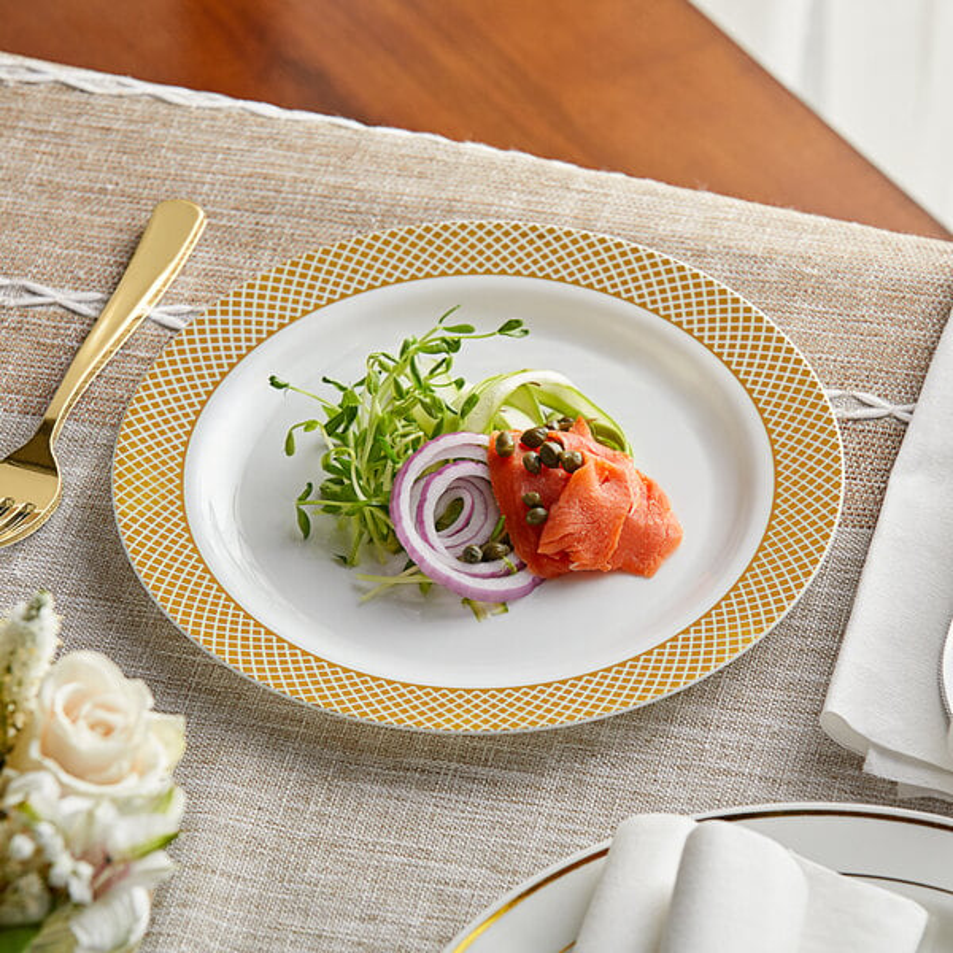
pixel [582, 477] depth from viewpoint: 57.2 cm
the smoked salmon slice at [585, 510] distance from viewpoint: 55.8 cm
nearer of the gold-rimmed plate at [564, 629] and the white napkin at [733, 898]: The white napkin
